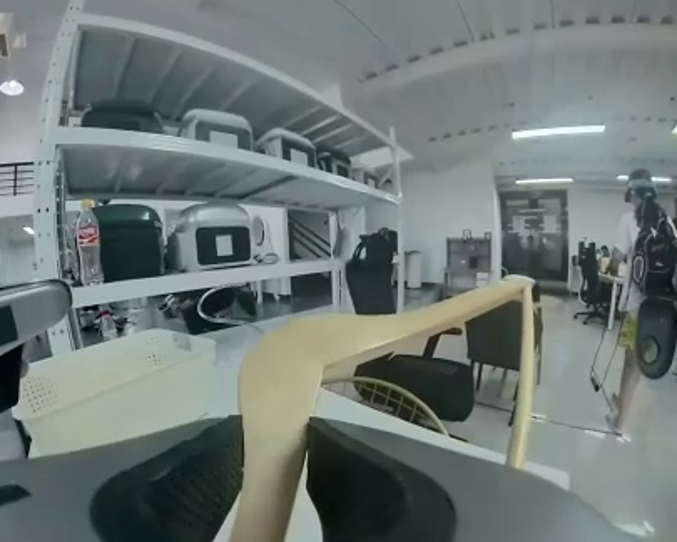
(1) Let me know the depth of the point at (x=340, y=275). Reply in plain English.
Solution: 2.26 m.
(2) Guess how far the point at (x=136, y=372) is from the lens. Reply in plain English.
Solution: That's 0.44 m.
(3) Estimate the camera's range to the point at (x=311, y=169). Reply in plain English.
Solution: Approximately 1.10 m.
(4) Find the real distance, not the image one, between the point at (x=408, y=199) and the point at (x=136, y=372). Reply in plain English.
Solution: Roughly 5.60 m in a straight line.
